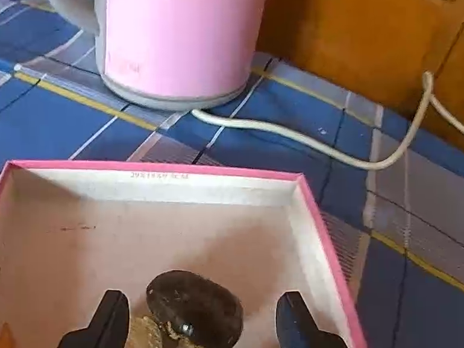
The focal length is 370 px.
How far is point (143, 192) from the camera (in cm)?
22.5
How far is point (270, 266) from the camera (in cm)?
21.3
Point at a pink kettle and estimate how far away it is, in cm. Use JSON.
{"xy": [172, 13], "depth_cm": 24.6}
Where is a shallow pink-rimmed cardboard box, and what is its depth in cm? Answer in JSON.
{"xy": [68, 231], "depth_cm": 20.5}
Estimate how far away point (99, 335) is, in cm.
8.6
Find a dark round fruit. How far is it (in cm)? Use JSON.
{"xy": [195, 310], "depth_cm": 15.4}
